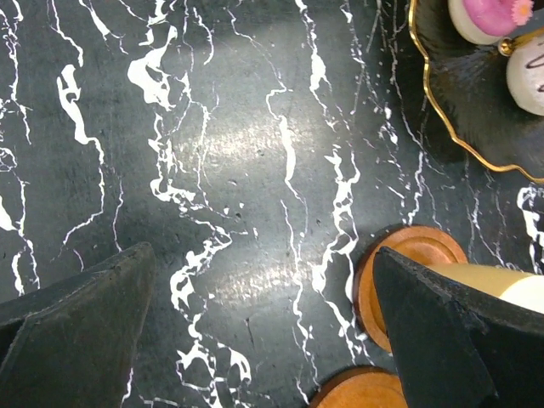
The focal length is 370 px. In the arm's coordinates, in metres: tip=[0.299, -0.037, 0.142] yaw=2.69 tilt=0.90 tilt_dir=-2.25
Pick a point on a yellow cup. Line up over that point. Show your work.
Yellow cup: at (523, 291)
Spot straight below the gripper: (218, 229)
Offset right in the image ≈ 0.157 m
Offset up in the image ≈ -0.030 m
Image right, in the arm's axes = (cos(yaw), sin(yaw)) = (cos(2.69), sin(2.69)) = (-0.900, 0.436)
Image up, in the arm's axes = (-sin(yaw), cos(yaw)) = (-0.436, -0.900)
Move = offset right × image right + offset up × image up = 0.157 × (-0.900, 0.436) + (-0.030) × (-0.436, -0.900) = (-0.128, 0.095) m
Goal = tip + move = (0.299, -0.037) + (-0.128, 0.095) = (0.171, 0.058) m
Length of the move = √((-0.128)² + 0.095²) = 0.159 m
Lined up already (within 0.02 m)? 0.159 ≥ 0.02, so no
